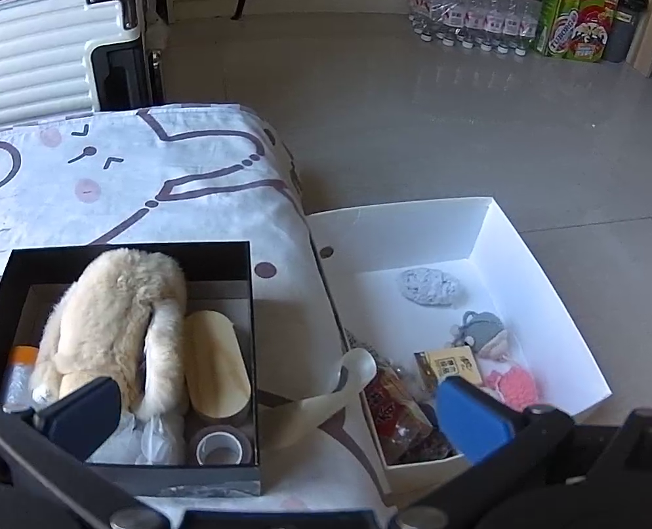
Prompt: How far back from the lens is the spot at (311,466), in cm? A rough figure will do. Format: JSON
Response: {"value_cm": 33}

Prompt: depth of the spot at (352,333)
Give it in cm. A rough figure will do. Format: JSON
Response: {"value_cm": 58}

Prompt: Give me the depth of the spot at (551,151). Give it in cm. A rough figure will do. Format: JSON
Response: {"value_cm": 98}

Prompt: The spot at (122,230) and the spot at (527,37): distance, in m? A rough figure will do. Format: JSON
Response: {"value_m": 1.35}

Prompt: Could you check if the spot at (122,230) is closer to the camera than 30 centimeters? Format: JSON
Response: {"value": false}

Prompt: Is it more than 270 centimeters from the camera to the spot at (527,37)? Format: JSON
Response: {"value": false}

